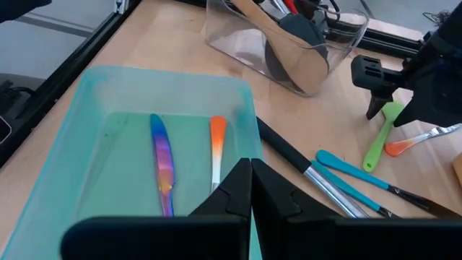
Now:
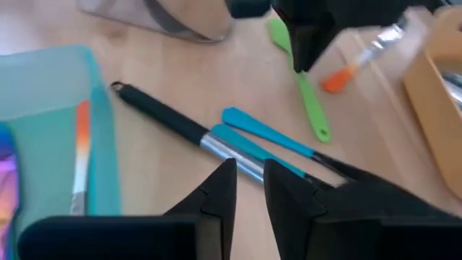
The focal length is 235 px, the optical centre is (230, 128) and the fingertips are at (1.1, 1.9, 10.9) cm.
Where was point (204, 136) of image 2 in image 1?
[308, 168]
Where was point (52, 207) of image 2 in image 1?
[194, 190]
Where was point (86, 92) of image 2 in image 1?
[223, 110]
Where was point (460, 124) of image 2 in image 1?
out of view
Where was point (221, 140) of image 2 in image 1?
[321, 173]
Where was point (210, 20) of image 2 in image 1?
[310, 79]
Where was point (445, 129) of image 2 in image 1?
out of view
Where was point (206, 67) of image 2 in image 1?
[301, 114]
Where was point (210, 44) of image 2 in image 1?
[303, 96]
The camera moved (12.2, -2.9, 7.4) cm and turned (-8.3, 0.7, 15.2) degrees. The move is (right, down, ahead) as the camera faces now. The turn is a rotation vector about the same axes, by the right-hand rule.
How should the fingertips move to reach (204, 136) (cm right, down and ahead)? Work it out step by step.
Match in image 1: (308, 168)
Lens distortion: small
Corrected for the turn = (308, 168) rotated by (8.3, -0.7, -15.2) degrees = (307, 113)
Shift in x = 307 − 204 = 103 px
Pixels from centre = 307 − 230 = 77 px
Depth = (focal length × move right − pixels from centre × move ahead) / shift = (235 × 12.2 − 77 × 7.4) / 103 = (2867 − 569.8) / 103 = 2297.2 / 103 = 22.3 cm
Right of the camera = (x − centre x) × depth / focal length = (204 − 230) × 22.3 / 235 = -2.5 cm
Down from the camera = (y − centre y) × depth / focal length = (136 − 128) × 22.3 / 235 = 0.8 cm
Offset = (right, down, depth) − fingertips = (-2.5, 0.8, 22.3) − (1.1, 1.9, 10.9) = (-3.6, -1.1, 11.4) cm
Is that point where the fingertips would close? no
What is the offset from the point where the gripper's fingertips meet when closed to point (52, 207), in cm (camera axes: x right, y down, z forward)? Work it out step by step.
Match in image 1: (194, 190)
Lens distortion: small
Corrected for the turn = (194, 190) rotated by (8.3, -0.7, -15.2) degrees = (205, 162)
Shift in x = 205 − 52 = 153 px
Pixels from centre = 205 − 230 = -25 px
Depth = (focal length × move right − pixels from centre × move ahead) / shift = (235 × 12.2 − (-25) × 7.4) / 153 = (2867 − (-185)) / 153 = 3052 / 153 = 19.9 cm
Right of the camera ≈ -15.3 cm
Down from the camera ≈ 6.8 cm
Offset = (right, down, depth) − fingertips = (-15.3, 6.8, 19.9) − (1.1, 1.9, 10.9) = (-16.4, 4.9, 9.0) cm
Is that point where the fingertips would close? no
